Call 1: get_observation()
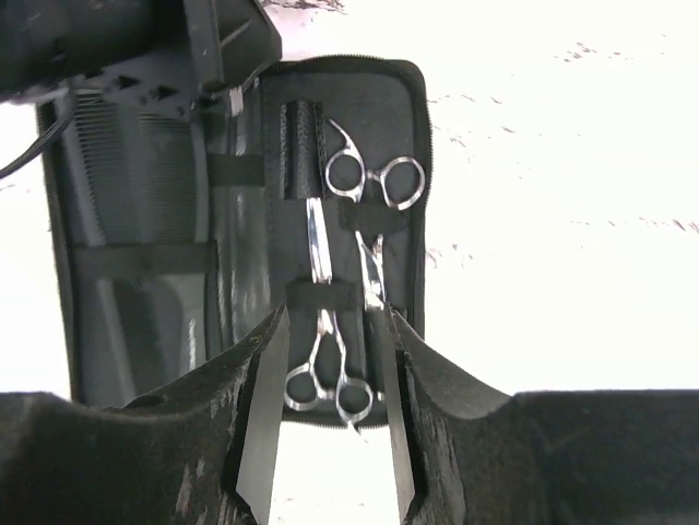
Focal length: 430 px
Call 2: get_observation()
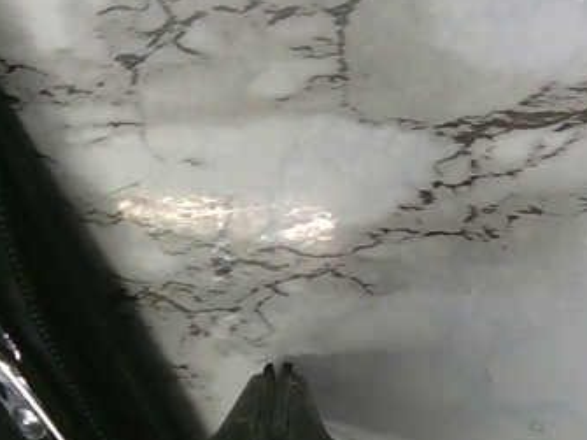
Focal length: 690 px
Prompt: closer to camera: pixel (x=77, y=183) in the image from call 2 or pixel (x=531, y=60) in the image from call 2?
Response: pixel (x=531, y=60) in the image from call 2

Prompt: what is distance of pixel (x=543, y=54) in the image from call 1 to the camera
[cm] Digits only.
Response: 23.8

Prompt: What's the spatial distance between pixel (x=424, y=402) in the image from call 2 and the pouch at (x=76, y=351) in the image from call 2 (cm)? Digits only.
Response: 7.6

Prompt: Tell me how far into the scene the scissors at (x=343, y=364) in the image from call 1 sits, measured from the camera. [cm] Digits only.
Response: 26.3

